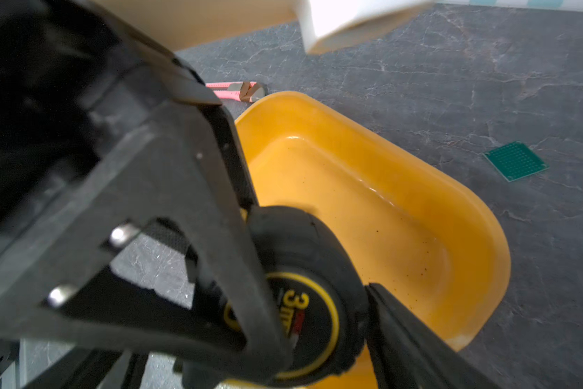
The green board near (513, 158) lies to the gripper's right.
With respect to the fingers, the shallow yellow-orange tub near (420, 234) is located on the right.
The green board lies at roughly 21 centimeters from the camera.
